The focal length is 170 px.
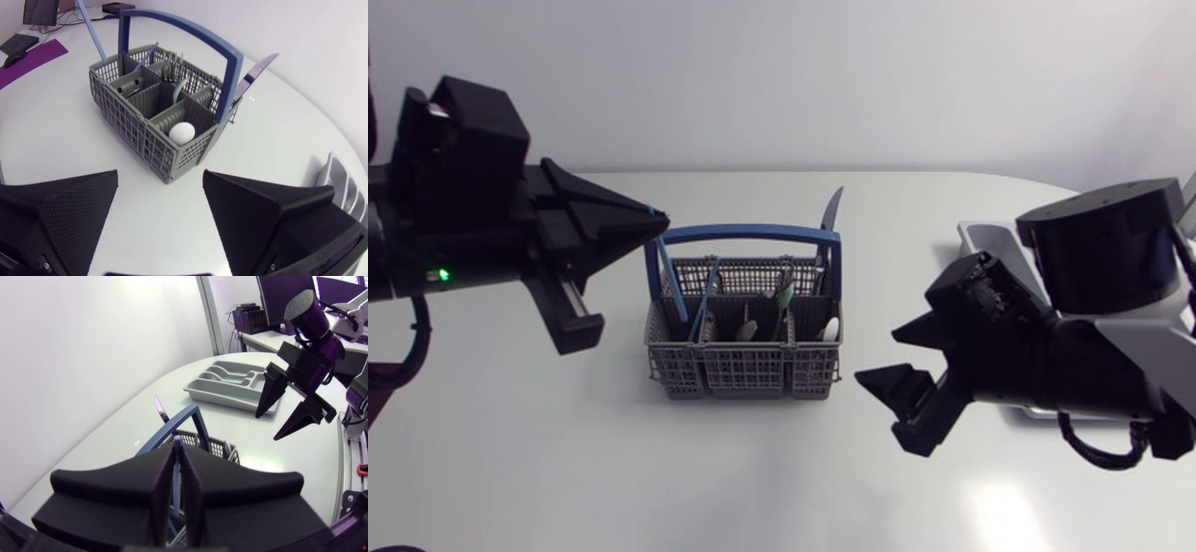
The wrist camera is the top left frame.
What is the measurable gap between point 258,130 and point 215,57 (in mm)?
342

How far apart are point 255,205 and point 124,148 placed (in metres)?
0.28

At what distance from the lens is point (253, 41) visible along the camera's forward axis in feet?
1.97

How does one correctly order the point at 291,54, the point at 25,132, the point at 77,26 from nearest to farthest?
the point at 25,132, the point at 291,54, the point at 77,26

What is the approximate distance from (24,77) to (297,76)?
1.01 m

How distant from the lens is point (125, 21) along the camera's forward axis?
22.6cm

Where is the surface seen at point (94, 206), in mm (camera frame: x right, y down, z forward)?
(-41, 33, 69)

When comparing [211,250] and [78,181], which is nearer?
[78,181]

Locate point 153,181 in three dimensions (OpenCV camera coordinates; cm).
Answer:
(-4.9, 7.2, 27.8)

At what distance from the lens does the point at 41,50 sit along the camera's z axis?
1.587ft

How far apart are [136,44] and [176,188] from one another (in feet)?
1.78

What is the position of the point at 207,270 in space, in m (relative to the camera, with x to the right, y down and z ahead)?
(0.042, 0.197, 0.205)

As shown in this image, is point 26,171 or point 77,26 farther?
point 77,26

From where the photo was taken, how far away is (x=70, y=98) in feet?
1.16

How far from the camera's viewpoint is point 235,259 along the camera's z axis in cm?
6.7

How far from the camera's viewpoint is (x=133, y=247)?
20.9cm

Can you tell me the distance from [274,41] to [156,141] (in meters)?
0.64

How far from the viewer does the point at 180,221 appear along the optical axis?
0.25m

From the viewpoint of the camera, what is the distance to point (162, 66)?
0.31 metres

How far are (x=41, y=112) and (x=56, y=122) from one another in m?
0.07

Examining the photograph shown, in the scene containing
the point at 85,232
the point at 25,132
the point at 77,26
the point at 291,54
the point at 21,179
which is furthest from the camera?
the point at 77,26

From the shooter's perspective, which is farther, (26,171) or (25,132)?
(25,132)

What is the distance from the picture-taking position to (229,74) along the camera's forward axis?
0.16m
